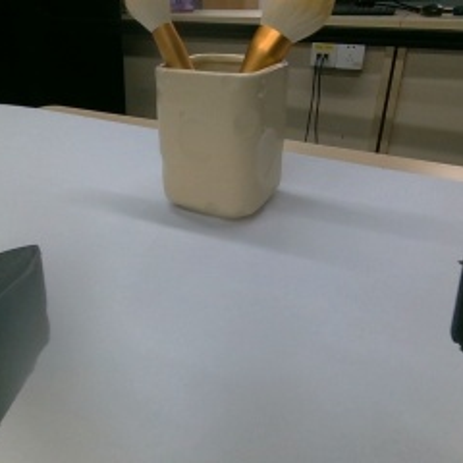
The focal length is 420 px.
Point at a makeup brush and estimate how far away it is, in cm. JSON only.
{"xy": [290, 27], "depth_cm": 29.2}
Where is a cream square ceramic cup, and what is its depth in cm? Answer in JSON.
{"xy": [222, 107], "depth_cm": 27.6}
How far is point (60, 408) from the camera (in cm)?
18.1
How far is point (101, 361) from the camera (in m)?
0.20
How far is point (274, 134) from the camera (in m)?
0.32
